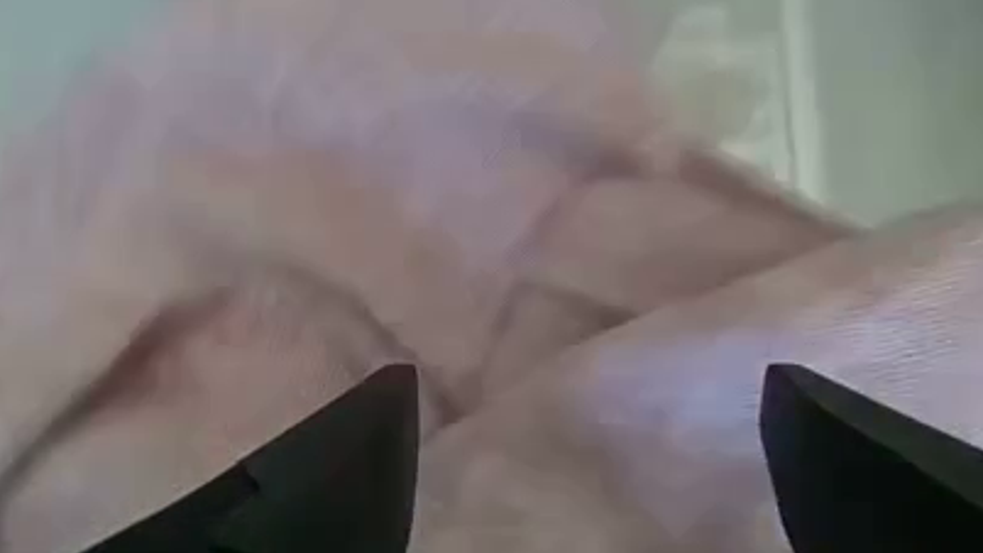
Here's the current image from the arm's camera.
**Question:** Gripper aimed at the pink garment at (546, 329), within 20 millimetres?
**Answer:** No.

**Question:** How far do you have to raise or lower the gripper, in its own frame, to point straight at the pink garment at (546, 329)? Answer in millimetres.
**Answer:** down 35

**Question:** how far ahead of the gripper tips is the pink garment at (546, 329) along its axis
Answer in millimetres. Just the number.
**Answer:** 105

